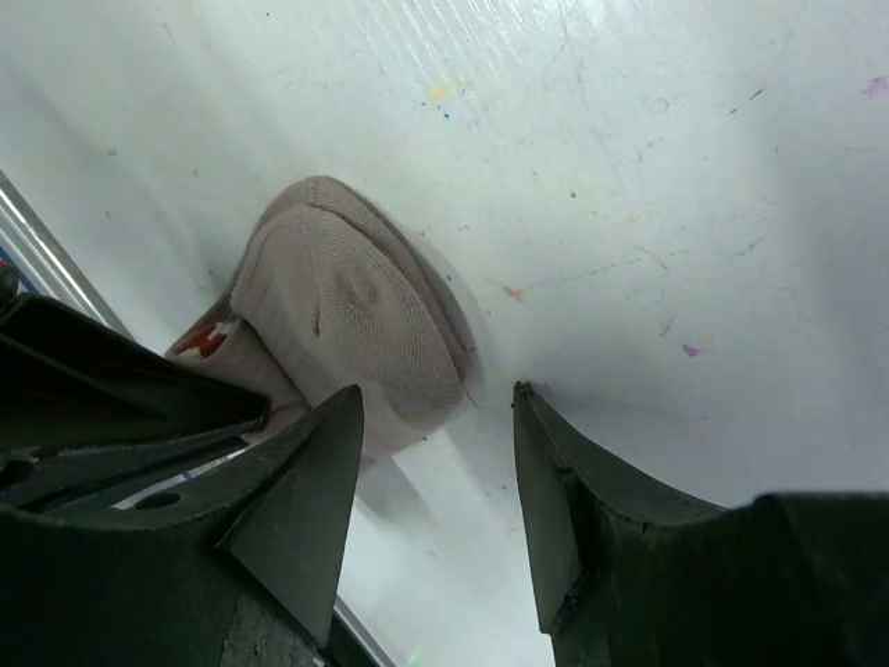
Query: Does the TCP fall short of the taupe sock at column 331, row 292 after 1 cm along its heading? Yes or no?
Result: yes
Query: gripper to the taupe sock at column 331, row 292: go left or go right? Reply in plain English.
Result: Going by the photo, left.
